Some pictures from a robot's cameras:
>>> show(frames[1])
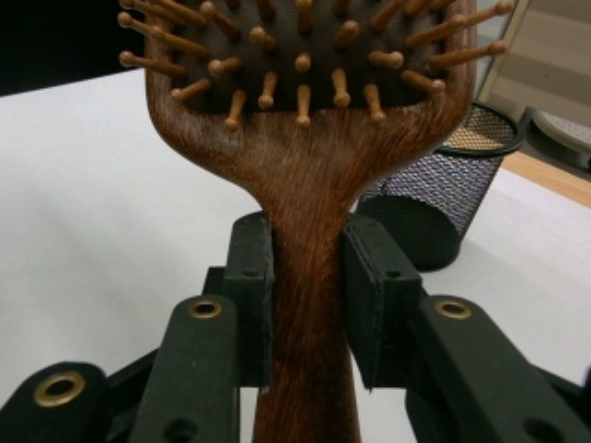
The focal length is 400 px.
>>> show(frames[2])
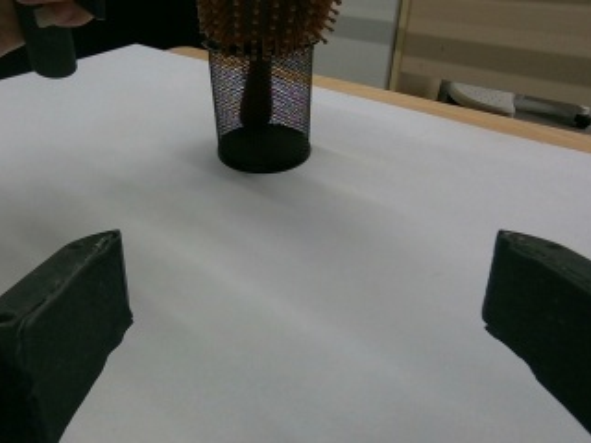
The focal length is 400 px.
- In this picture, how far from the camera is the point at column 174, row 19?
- I'd say 1.149m.
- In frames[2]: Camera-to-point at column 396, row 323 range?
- That's 0.214m.
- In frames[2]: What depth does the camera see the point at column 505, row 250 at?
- Roughly 0.090m from the viewpoint.
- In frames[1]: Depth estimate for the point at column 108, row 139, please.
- Depth: 0.383m.
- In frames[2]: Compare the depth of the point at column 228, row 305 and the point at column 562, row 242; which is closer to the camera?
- The point at column 228, row 305.
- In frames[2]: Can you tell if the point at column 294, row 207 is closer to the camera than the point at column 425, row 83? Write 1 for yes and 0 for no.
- 1
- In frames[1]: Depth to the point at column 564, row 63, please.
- Around 1.218m.
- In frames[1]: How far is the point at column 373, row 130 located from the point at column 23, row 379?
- ~0.219m
